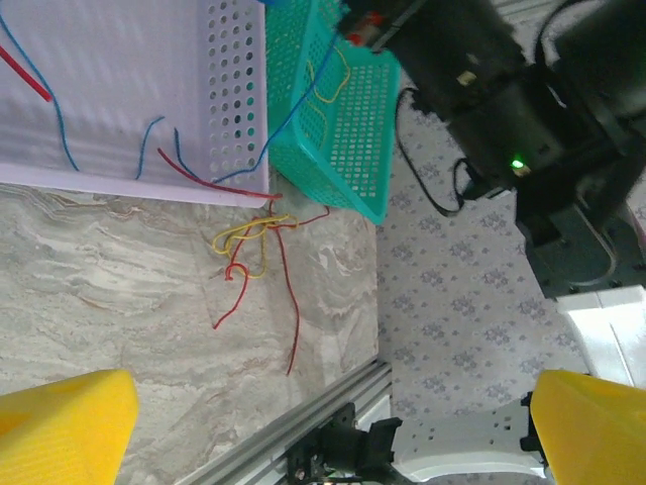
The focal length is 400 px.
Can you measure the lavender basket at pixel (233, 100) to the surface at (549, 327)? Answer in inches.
27.7
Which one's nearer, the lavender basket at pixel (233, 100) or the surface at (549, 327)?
lavender basket at pixel (233, 100)
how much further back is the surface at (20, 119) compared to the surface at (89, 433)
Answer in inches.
7.4
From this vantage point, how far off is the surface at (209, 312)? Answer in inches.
16.4
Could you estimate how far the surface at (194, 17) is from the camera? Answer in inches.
15.8
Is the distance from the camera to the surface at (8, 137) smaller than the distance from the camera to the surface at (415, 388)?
Yes
